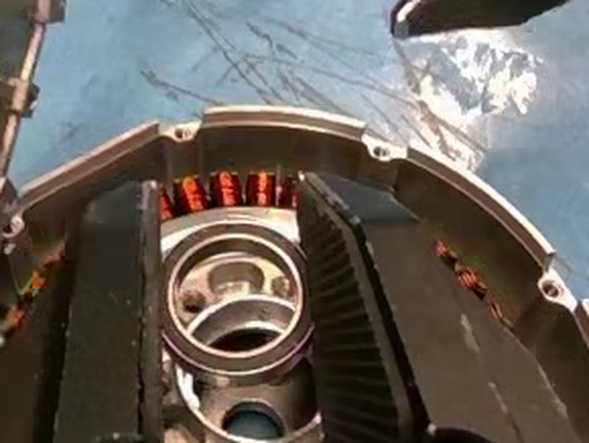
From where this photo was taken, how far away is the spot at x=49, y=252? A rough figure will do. Around 13 centimeters
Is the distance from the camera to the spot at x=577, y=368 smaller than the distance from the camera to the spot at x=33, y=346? No
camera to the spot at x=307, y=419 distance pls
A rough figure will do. Around 12 centimeters
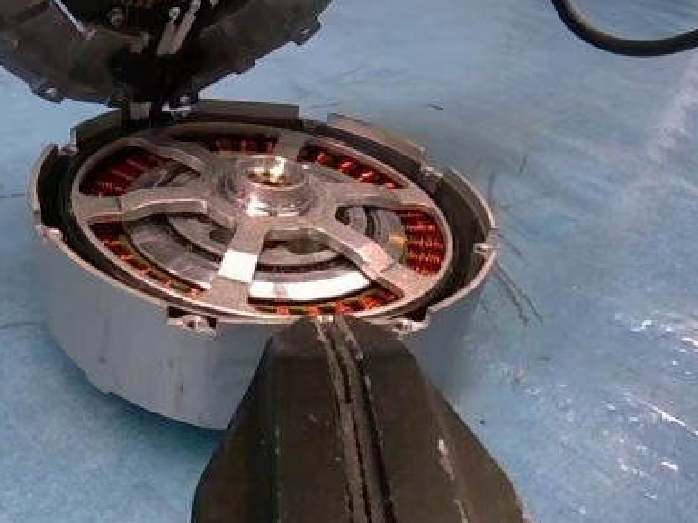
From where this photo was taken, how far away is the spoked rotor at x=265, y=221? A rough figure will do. Around 14 centimeters
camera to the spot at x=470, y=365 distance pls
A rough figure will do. Around 17 centimeters
